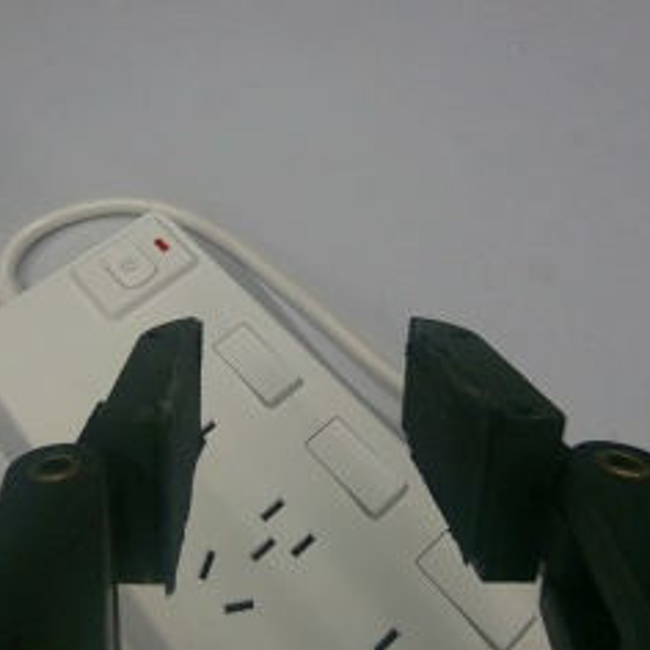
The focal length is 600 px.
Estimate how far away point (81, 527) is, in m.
0.060
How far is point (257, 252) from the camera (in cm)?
24.1
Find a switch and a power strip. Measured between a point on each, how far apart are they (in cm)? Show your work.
Switch: pixel (375, 488), depth: about 16.7 cm
Power strip: pixel (323, 574), depth: about 15.7 cm
Difference across the image: about 2.5 cm
Depth difference = 16.7 - 15.7 = 1.0 cm
Total distance = sqrt(difference across the image^2 + depth difference^2) = sqrt(2.5^2 + 1.0^2) = 2.7 cm
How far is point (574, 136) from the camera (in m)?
0.268
